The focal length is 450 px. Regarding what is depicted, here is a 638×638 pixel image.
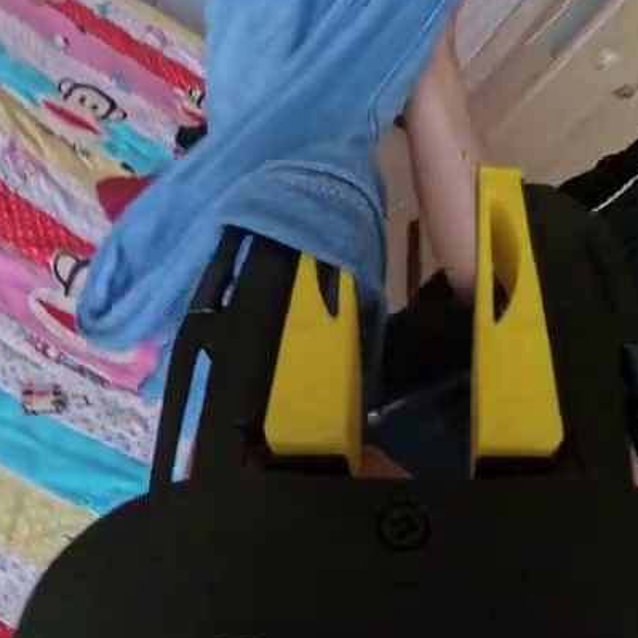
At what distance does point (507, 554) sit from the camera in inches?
2.02

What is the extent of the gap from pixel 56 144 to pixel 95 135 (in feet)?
0.341

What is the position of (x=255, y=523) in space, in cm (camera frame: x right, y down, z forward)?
(-0.9, 2.7, 5.9)

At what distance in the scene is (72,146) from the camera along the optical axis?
93.6cm

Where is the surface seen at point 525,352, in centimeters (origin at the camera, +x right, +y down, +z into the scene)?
(3.5, 0.7, 7.4)

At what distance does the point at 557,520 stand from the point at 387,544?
0.070 feet

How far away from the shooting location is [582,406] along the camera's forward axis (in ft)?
0.217

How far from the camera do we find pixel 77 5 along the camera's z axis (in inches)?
41.97

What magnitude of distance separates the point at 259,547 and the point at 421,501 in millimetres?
21

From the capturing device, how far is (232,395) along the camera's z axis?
0.258ft

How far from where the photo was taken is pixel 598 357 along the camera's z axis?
7.0 centimetres

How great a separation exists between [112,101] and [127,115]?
2.42 inches

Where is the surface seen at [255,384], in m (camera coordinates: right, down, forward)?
(-0.011, 0.011, 0.080)

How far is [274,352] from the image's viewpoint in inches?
3.27

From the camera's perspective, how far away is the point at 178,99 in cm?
113.2

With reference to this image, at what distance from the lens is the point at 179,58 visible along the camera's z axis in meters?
1.187
